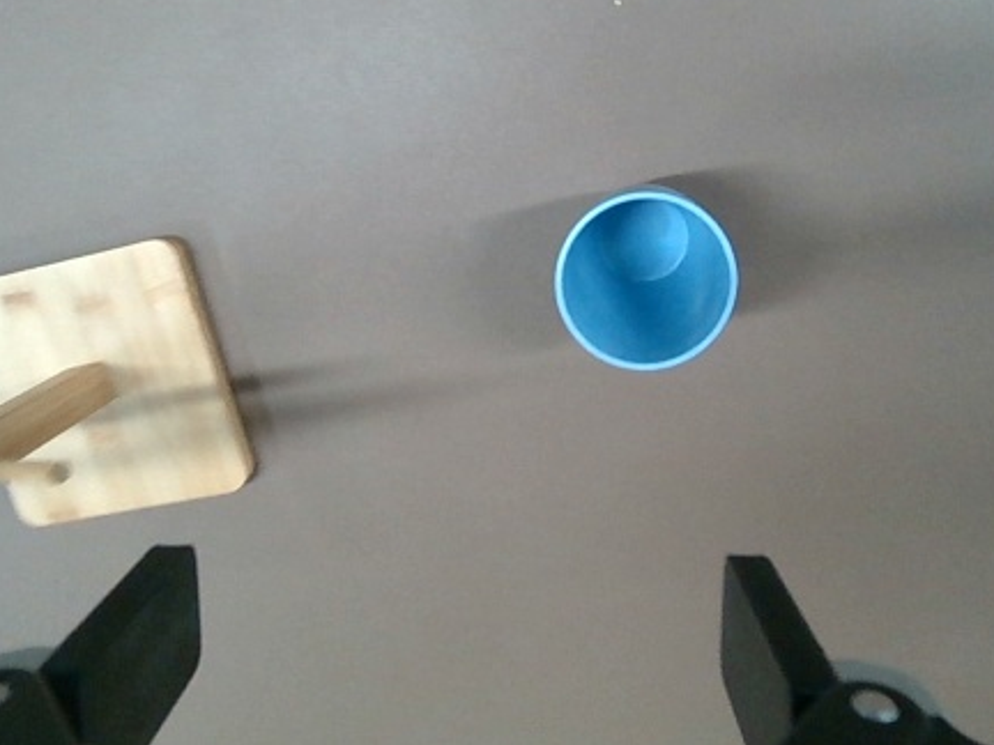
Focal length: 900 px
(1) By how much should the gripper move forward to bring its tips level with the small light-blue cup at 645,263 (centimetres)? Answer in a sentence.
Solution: Along the tool axis, the small light-blue cup at 645,263 sits beyond the tool tip by 33.1 centimetres.
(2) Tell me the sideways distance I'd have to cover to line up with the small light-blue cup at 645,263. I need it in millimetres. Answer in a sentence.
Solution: The lateral move that lines the hand up with the small light-blue cup at 645,263 is 80 millimetres right.
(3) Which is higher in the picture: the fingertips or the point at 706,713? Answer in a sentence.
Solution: The fingertips are higher in the picture.
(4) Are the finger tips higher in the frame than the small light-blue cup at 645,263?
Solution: No.
